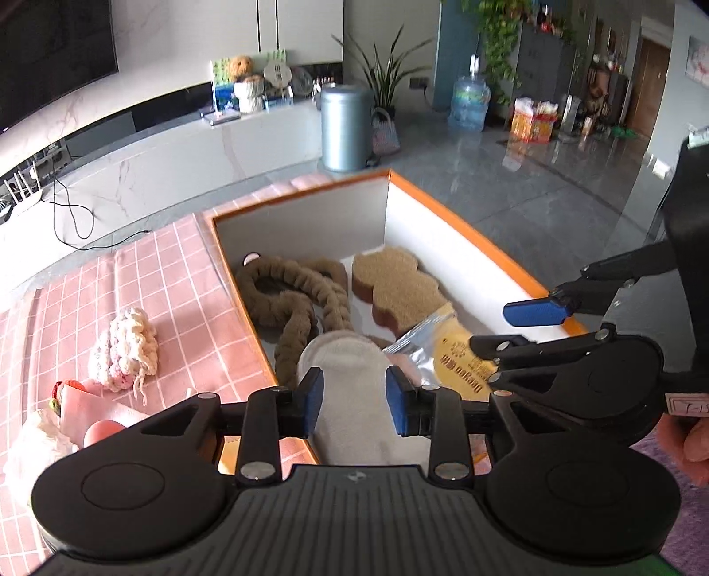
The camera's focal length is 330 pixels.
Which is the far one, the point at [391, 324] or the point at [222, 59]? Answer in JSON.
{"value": "point at [222, 59]"}
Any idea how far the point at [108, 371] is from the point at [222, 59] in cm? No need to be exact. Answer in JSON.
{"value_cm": 157}
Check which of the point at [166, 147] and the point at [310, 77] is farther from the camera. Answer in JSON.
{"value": "point at [310, 77]"}
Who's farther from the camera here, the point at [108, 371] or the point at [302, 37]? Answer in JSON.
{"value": "point at [302, 37]"}
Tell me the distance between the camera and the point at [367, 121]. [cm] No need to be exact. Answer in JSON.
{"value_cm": 136}
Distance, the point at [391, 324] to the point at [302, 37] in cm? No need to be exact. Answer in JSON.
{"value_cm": 171}
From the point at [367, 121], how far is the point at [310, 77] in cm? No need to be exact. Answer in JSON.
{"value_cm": 47}
